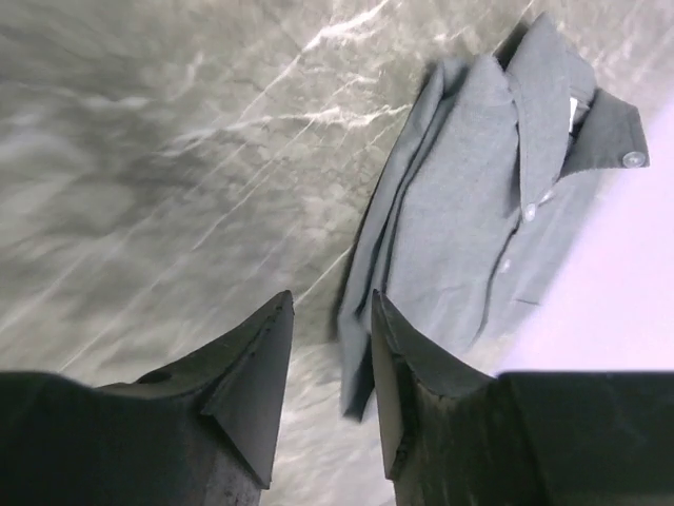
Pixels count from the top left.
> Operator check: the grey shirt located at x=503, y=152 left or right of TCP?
right
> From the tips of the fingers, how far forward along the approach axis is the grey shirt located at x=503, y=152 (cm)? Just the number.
10.9
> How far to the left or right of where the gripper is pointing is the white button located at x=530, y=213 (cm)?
12.5 right
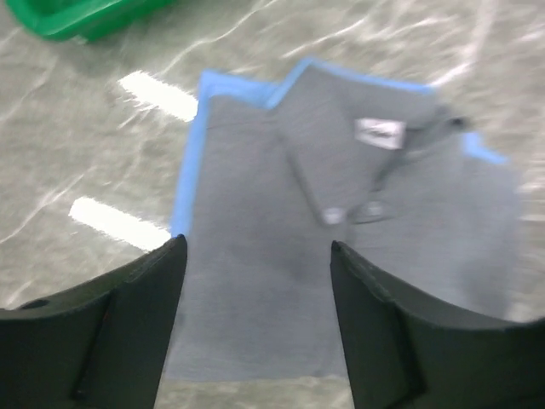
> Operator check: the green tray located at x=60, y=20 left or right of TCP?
left
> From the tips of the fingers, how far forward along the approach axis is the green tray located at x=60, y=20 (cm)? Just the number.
13.2
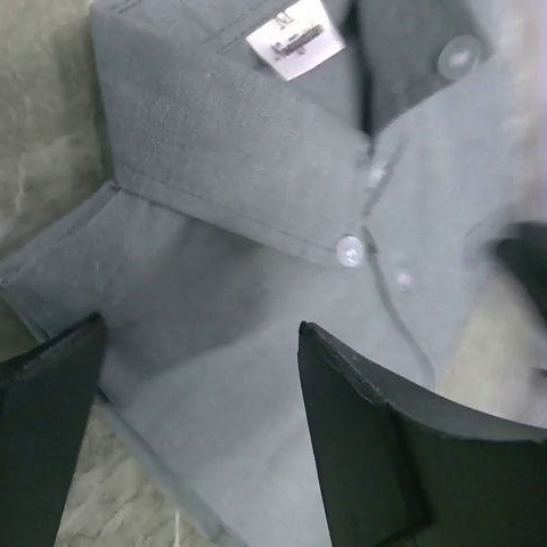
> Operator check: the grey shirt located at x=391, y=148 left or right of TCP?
right
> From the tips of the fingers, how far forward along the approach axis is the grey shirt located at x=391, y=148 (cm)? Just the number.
12.9
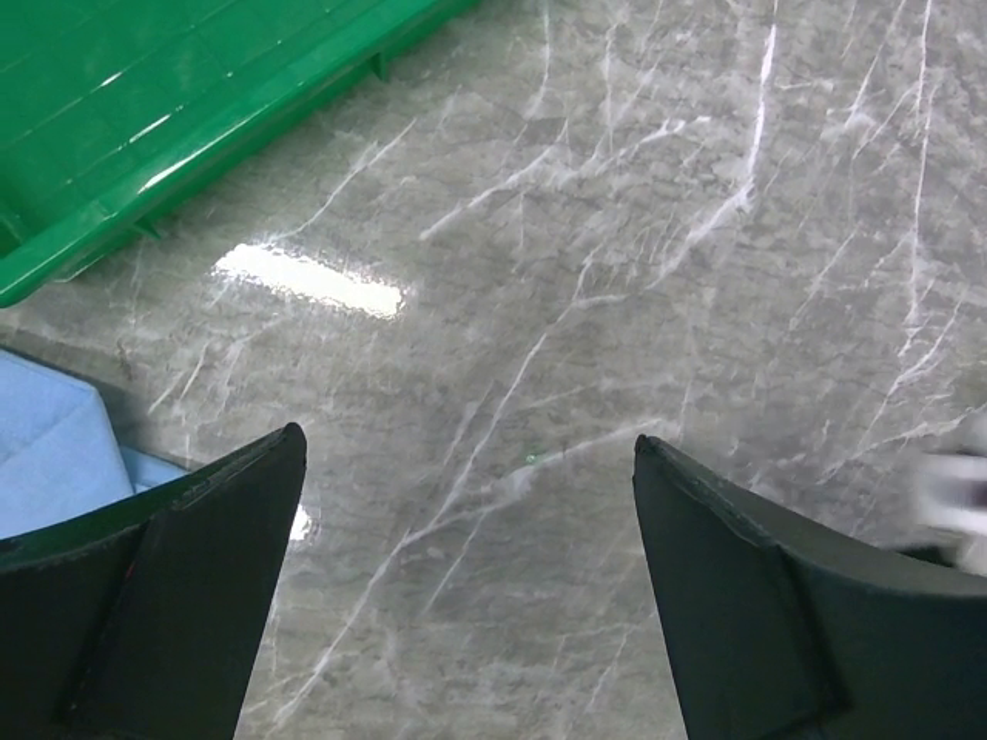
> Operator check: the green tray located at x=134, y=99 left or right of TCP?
left
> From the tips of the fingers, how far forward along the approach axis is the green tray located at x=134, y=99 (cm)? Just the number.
18.2
